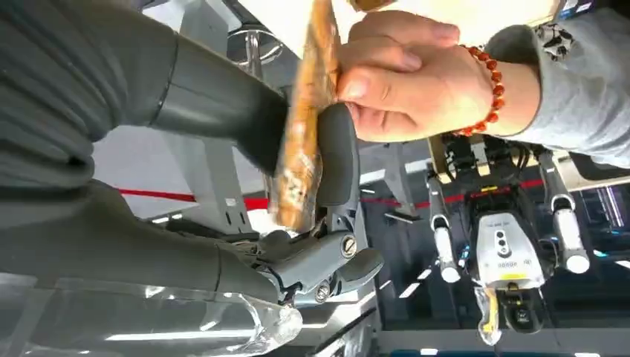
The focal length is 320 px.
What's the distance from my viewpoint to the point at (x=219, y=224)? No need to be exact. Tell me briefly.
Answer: I'd say 4 ft.
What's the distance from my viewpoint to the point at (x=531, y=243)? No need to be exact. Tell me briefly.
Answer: I'd say 5 ft.
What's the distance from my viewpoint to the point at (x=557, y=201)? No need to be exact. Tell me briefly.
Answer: I'd say 5 ft.
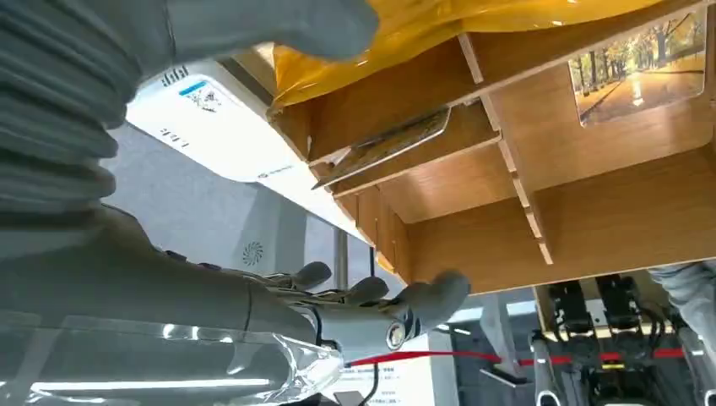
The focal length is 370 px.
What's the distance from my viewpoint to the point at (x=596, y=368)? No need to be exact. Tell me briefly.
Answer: I'd say 5 ft.
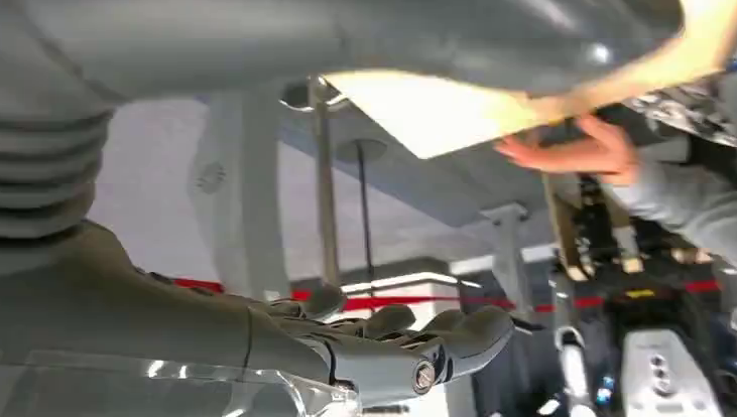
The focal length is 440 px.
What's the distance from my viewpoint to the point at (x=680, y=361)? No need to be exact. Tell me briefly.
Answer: I'd say 5 ft.
